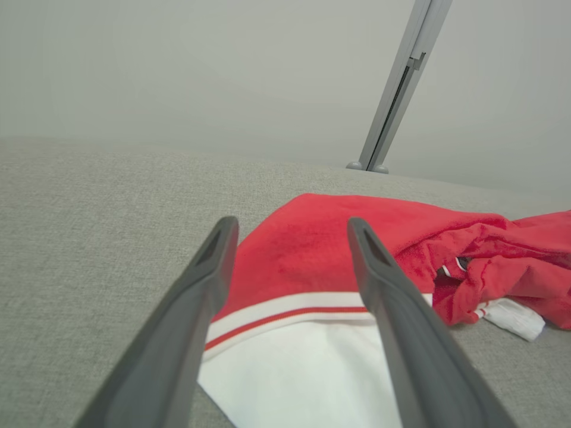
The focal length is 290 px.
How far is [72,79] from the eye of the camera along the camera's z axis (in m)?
0.590

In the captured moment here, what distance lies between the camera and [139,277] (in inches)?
8.01

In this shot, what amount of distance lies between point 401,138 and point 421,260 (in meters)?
0.566

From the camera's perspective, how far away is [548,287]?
0.631 ft

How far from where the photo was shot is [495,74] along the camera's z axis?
0.587 meters

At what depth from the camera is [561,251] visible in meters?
0.212

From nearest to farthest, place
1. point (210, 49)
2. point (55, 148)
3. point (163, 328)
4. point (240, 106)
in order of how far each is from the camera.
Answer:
point (163, 328), point (55, 148), point (210, 49), point (240, 106)

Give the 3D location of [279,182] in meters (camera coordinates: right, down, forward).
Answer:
(-0.006, -0.038, 0.343)

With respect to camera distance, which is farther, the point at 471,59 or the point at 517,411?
the point at 471,59

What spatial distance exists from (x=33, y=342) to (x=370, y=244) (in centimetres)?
18.7

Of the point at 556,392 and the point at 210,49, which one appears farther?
the point at 210,49

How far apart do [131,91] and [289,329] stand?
62.3cm

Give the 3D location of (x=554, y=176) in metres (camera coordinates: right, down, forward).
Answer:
(0.750, -0.105, 0.746)

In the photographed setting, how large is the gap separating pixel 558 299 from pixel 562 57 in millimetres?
664

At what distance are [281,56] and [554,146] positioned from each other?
0.734m

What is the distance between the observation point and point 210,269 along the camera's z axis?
0.082m

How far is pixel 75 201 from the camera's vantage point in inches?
10.17

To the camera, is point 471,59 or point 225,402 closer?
point 225,402

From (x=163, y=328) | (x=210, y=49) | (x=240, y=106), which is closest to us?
(x=163, y=328)

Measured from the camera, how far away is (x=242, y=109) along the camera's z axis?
633 mm

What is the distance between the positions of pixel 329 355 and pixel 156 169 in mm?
264

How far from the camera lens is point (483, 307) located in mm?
214

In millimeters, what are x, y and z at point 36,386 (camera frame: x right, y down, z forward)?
(-121, 85, 145)
